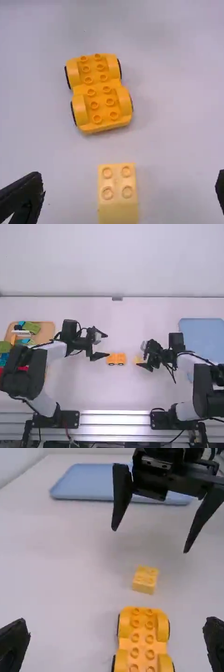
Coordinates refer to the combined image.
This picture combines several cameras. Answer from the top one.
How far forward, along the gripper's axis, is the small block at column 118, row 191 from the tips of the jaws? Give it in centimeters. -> Roughly 3 centimeters ahead of the tips.
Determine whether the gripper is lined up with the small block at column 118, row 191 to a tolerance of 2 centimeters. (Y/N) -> N
